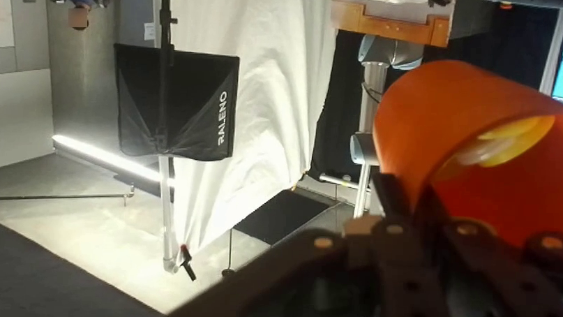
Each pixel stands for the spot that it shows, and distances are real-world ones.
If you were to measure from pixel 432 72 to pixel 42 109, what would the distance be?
6583 mm

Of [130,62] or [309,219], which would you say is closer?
[130,62]

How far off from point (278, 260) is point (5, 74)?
6.380 m

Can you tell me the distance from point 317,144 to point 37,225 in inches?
125.69

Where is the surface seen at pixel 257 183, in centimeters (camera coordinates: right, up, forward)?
(-11.4, -12.0, 251.0)

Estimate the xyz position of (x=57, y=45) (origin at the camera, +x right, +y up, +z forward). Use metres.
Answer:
(-2.528, 1.279, 5.892)

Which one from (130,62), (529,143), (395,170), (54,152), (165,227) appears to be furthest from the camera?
(54,152)

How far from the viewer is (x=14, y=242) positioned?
4569 mm

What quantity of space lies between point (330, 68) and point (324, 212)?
2.679 m

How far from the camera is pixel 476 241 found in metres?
0.121

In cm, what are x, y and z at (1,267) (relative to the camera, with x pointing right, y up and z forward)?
(-225.7, -88.1, 427.8)

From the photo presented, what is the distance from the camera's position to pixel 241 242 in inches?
186.53

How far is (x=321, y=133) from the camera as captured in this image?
2860mm

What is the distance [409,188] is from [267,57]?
7.193ft

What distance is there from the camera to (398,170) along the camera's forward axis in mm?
161

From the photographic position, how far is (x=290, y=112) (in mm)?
2580

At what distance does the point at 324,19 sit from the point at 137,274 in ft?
9.156

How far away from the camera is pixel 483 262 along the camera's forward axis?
10.6 cm

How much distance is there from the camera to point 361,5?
184.1 centimetres

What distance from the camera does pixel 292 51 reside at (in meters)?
2.430

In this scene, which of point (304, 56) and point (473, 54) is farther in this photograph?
point (304, 56)

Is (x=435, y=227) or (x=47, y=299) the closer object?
(x=435, y=227)

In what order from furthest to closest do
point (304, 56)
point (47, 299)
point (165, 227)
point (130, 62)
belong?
1. point (47, 299)
2. point (304, 56)
3. point (165, 227)
4. point (130, 62)
